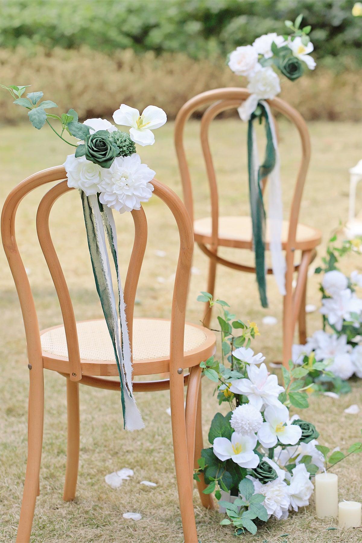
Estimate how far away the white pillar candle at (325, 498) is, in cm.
327.0
